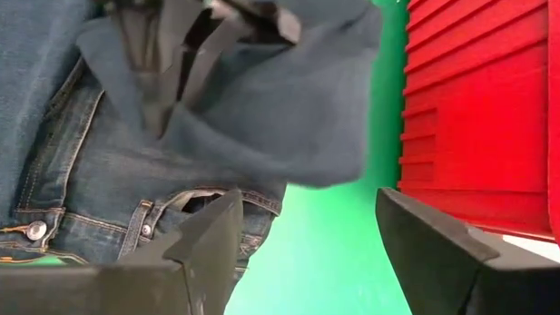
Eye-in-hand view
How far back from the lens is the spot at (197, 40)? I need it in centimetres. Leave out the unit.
16.1
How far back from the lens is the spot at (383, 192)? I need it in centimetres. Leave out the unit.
10.0
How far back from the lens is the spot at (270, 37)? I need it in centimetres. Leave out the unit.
20.6
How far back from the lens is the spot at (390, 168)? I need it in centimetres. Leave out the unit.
41.4
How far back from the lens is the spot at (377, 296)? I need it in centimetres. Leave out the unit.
39.1
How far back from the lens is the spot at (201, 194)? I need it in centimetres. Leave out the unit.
28.8
